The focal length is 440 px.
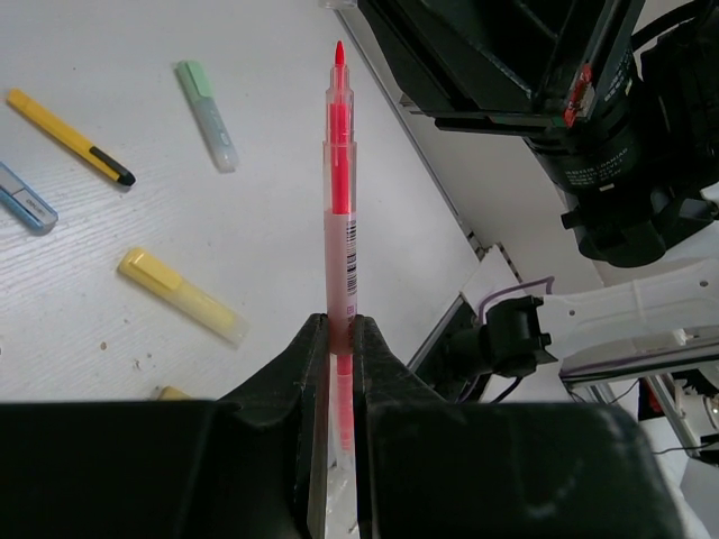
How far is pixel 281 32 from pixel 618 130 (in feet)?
1.710

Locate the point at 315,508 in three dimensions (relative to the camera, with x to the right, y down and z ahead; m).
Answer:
(-0.009, 0.044, 0.082)

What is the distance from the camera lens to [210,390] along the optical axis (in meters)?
0.363

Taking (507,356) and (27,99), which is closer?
(27,99)

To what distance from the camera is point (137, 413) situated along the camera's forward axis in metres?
0.034

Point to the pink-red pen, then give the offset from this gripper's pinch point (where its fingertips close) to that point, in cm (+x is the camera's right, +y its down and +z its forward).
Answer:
[338,202], offset (-0.1, -3.7, -2.3)

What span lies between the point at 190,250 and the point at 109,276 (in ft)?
0.238

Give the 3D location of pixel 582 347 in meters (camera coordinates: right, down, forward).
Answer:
(0.238, 0.078, 0.473)

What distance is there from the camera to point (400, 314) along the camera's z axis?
57.0cm

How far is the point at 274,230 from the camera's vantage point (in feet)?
1.533

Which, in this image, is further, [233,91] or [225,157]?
[233,91]

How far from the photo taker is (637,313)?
0.441 meters

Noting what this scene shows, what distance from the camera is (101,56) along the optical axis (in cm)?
39.1

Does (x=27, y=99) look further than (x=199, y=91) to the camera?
No

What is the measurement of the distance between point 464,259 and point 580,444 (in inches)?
28.55

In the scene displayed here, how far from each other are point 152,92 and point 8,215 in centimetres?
18.1

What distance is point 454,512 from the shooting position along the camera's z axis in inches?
1.18

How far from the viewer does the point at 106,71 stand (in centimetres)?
39.0
